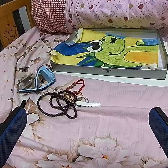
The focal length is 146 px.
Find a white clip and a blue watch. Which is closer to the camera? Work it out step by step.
White clip: at (88, 104), depth: about 32.1 cm
Blue watch: at (43, 77), depth: about 41.9 cm
Comparison: 32.1 < 41.9
Answer: white clip
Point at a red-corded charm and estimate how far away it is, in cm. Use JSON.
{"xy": [77, 85], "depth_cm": 38.4}
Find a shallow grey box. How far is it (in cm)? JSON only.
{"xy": [109, 71], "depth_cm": 38.3}
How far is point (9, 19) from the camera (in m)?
0.628
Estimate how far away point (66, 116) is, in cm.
30.1
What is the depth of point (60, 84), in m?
0.398
